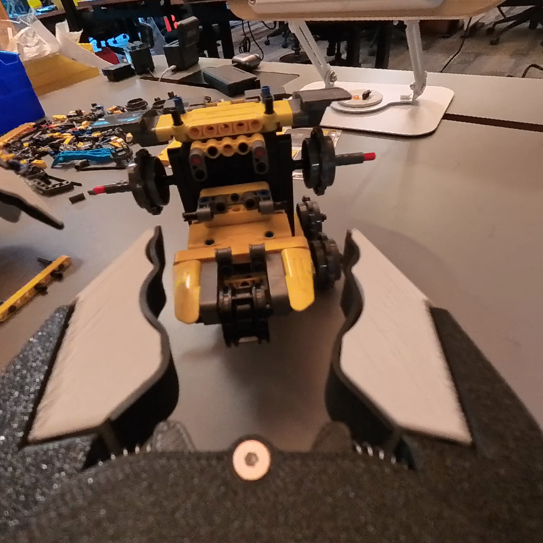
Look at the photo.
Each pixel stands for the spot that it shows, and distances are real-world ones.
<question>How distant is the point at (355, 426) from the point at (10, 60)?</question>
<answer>about 80.0 cm</answer>
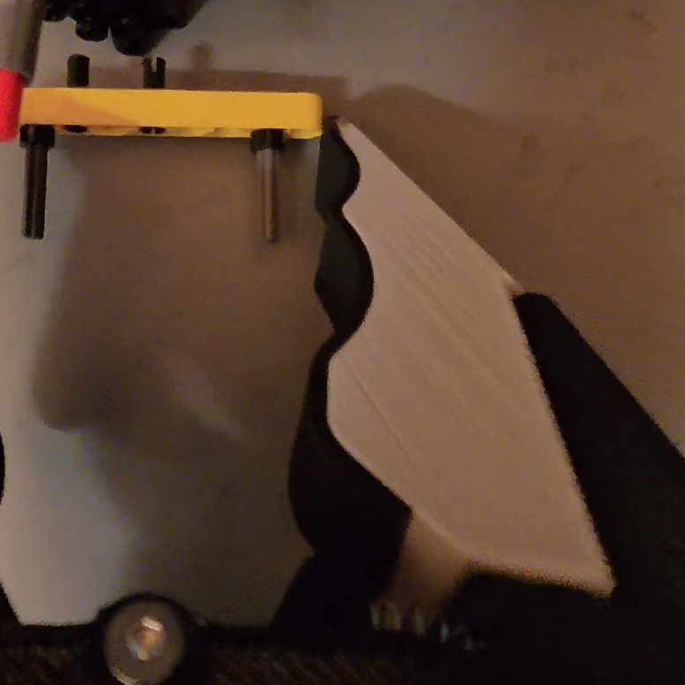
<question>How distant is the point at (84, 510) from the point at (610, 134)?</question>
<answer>about 14.0 cm</answer>
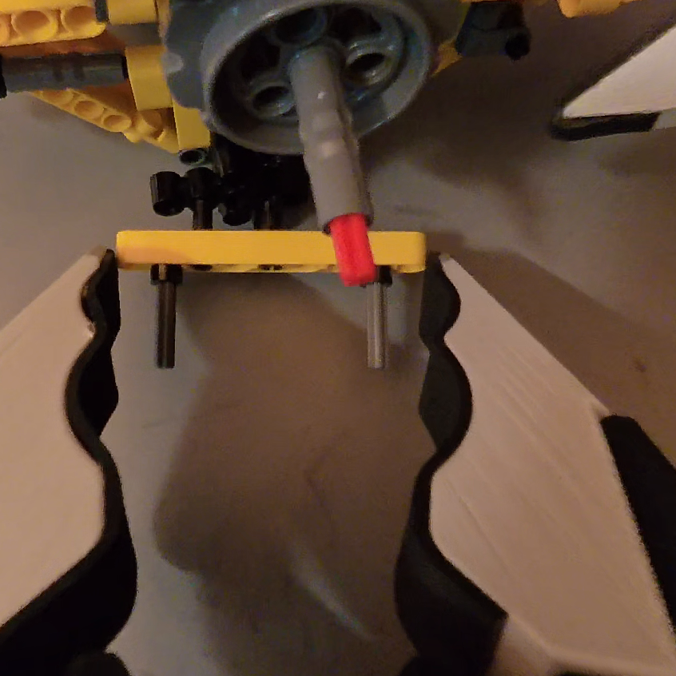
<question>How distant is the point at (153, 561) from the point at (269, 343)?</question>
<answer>about 5.9 cm</answer>
